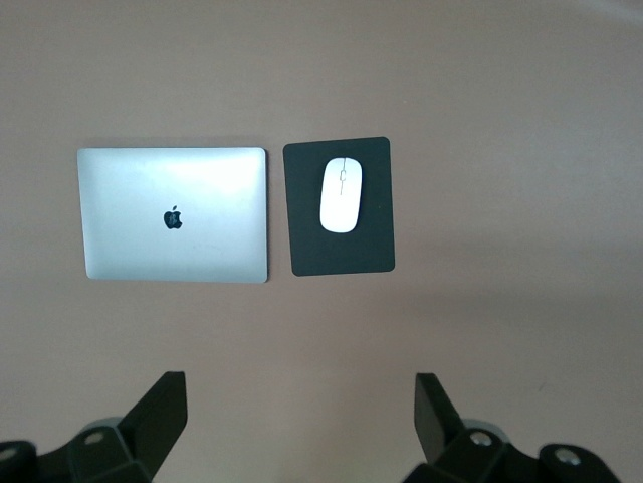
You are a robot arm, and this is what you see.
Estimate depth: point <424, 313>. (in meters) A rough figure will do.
0.63 meters
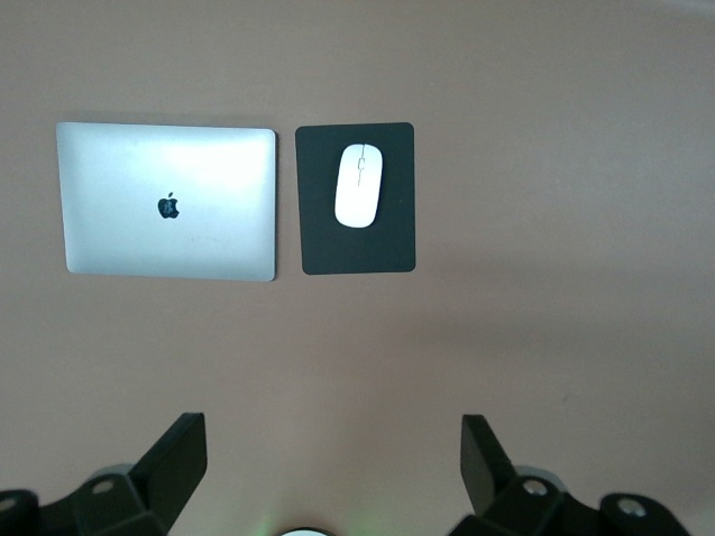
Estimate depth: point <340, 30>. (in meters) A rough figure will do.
0.58 meters
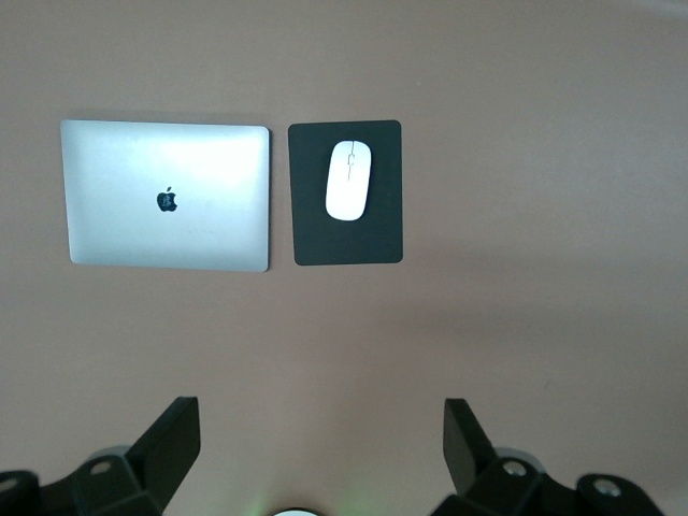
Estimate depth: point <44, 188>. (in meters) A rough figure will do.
0.62 meters
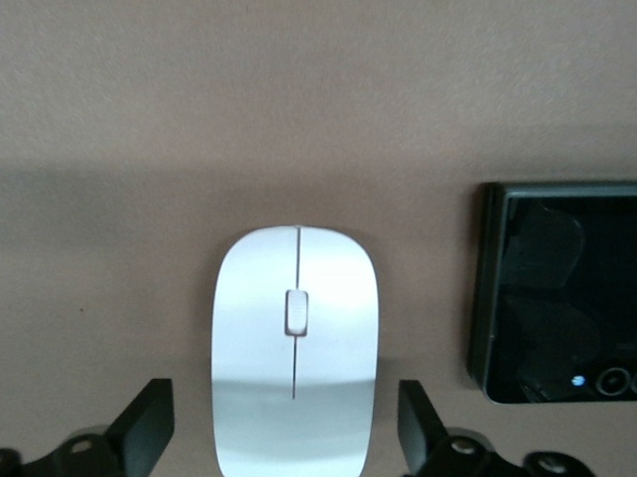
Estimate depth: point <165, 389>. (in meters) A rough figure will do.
0.14 meters
